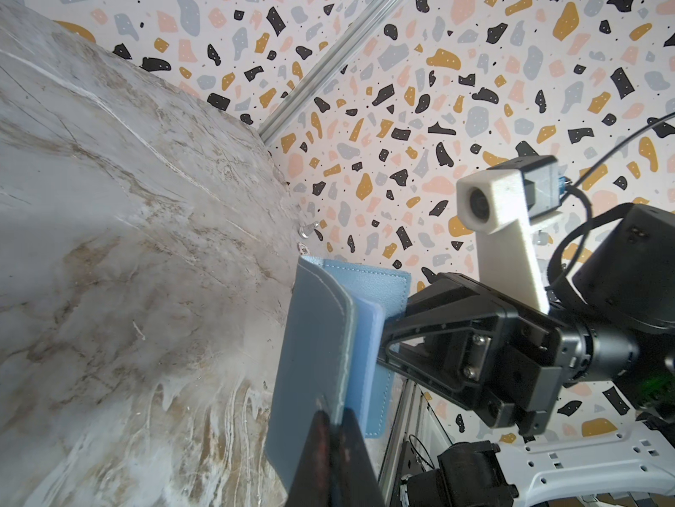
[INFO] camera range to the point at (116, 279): 10 in.
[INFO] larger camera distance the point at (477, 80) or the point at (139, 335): The point at (477, 80).
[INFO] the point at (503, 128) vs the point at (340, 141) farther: The point at (340, 141).
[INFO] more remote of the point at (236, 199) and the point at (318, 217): The point at (318, 217).
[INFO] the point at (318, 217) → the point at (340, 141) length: 7 in.
